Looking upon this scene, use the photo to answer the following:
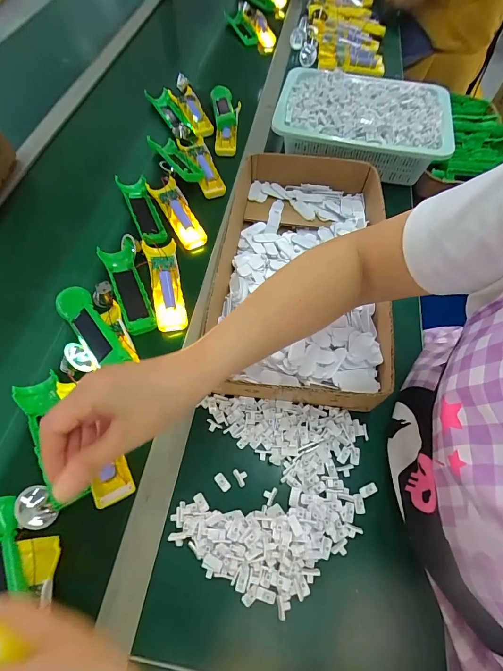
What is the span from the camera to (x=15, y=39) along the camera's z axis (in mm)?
1135

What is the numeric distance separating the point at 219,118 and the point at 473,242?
560 millimetres

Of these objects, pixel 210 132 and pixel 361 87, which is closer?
pixel 361 87

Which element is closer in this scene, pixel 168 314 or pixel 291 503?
pixel 291 503

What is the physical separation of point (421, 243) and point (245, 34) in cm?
79.3

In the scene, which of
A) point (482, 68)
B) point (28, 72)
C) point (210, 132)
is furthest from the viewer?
point (28, 72)

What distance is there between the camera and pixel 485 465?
0.755ft

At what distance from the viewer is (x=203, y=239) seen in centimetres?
55.6

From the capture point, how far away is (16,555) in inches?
13.07

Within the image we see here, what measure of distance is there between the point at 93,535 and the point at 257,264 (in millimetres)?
487

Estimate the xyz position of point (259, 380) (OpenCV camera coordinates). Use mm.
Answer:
(10, 55, 418)

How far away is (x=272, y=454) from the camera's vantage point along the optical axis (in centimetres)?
40.0

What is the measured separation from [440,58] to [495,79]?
103.3 cm

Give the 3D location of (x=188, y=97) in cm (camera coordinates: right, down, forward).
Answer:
(-12.8, -48.3, 68.3)

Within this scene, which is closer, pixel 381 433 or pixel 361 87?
pixel 381 433

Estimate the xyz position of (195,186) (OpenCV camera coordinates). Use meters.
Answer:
(-0.099, -0.264, 0.595)

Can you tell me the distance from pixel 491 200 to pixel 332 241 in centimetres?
14.5

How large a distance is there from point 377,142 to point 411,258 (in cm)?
36.3

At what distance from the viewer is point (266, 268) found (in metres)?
0.511

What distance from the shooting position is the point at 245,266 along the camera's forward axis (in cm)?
49.7

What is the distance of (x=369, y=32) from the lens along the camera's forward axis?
736mm

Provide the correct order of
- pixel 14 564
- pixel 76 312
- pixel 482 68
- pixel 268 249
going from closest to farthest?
pixel 14 564 < pixel 76 312 < pixel 268 249 < pixel 482 68

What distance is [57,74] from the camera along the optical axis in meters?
1.246
